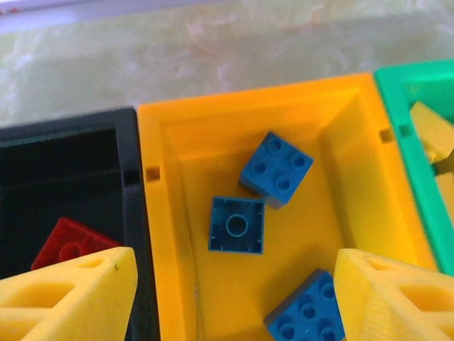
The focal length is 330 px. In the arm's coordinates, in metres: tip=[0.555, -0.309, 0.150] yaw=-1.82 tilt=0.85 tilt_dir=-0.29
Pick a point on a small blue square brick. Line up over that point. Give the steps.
Small blue square brick: at (237, 219)
Going straight down, the gripper lands at: (226, 249)
Error right in the image ≈ 0.006 m
Error up in the image ≈ 0.018 m
Image right, in the arm's axes = (cos(yaw), sin(yaw)) = (cos(-1.82), sin(-1.82)) = (-0.247, -0.969)
Image up, in the arm's axes = (-sin(yaw), cos(yaw)) = (0.969, -0.247)
Move = error right × image right + error up × image up = 0.006 × (-0.247, -0.969) + 0.018 × (0.969, -0.247) = (0.016, -0.010) m
New position = tip + move = (0.555, -0.309) + (0.016, -0.010) = (0.571, -0.319) m
Distance to move = √(0.016² + (-0.010)²) = 0.019 m
Lined up already (within 0.02 m)? 0.019 < 0.02, so yes
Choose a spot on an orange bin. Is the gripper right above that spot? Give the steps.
Orange bin: at (353, 202)
Going straight down, the gripper lands at: (226, 249)
Error right in the image ≈ 0.073 m
Error up in the image ≈ 0.027 m
Image right, in the arm's axes = (cos(yaw), sin(yaw)) = (cos(-1.82), sin(-1.82)) = (-0.247, -0.969)
Image up, in the arm's axes = (-sin(yaw), cos(yaw)) = (0.969, -0.247)
Move = error right × image right + error up × image up = 0.073 × (-0.247, -0.969) + 0.027 × (0.969, -0.247) = (0.008, -0.077) m
New position = tip + move = (0.555, -0.309) + (0.008, -0.077) = (0.563, -0.386) m
Distance to move = √(0.008² + (-0.077)²) = 0.077 m
Lined up (within 0.02 m)? 0.077 ≥ 0.02, so no
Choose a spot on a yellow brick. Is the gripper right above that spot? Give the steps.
Yellow brick: at (450, 185)
Going straight down, the gripper lands at: (226, 249)
Error right in the image ≈ 0.134 m
Error up in the image ≈ 0.038 m
Image right, in the arm's axes = (cos(yaw), sin(yaw)) = (cos(-1.82), sin(-1.82)) = (-0.247, -0.969)
Image up, in the arm's axes = (-sin(yaw), cos(yaw)) = (0.969, -0.247)
Move = error right × image right + error up × image up = 0.134 × (-0.247, -0.969) + 0.038 × (0.969, -0.247) = (0.004, -0.139) m
New position = tip + move = (0.555, -0.309) + (0.004, -0.139) = (0.559, -0.448) m
Distance to move = √(0.004² + (-0.139)²) = 0.139 m
Lined up (within 0.02 m)? 0.139 ≥ 0.02, so no
